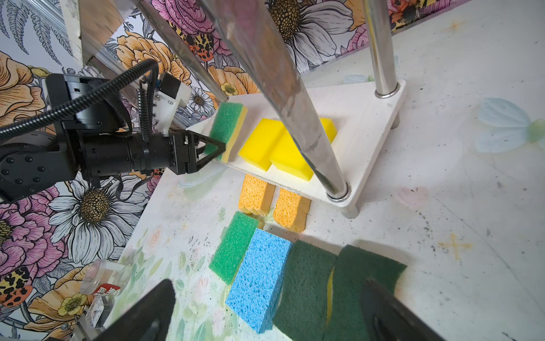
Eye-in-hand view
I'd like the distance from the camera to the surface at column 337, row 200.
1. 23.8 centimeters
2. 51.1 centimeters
1. 23.8 centimeters
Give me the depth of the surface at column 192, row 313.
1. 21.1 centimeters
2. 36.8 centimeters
2. 36.8 centimeters
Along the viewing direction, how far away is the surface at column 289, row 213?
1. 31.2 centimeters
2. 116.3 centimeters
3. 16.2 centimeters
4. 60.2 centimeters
1. 31.2 centimeters
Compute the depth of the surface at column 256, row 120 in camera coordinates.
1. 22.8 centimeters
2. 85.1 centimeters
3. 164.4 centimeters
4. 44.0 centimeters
4. 44.0 centimeters
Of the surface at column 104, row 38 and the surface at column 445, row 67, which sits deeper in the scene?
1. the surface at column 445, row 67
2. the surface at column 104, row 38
2. the surface at column 104, row 38
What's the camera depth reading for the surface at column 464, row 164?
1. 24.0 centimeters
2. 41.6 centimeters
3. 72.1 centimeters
1. 24.0 centimeters
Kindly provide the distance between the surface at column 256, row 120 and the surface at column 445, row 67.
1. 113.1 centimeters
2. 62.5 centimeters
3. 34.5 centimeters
3. 34.5 centimeters
